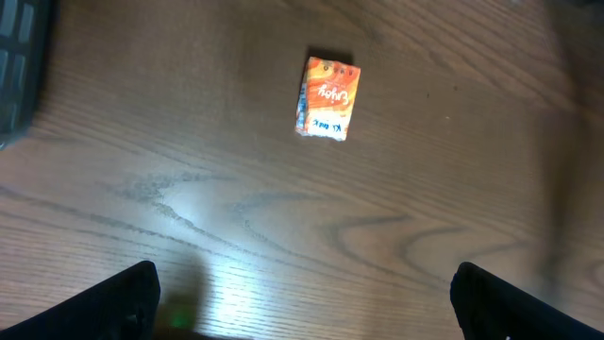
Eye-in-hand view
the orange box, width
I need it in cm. Something like 5.3 centimetres.
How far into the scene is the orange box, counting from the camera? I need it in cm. Roughly 29.7 centimetres from the viewpoint.
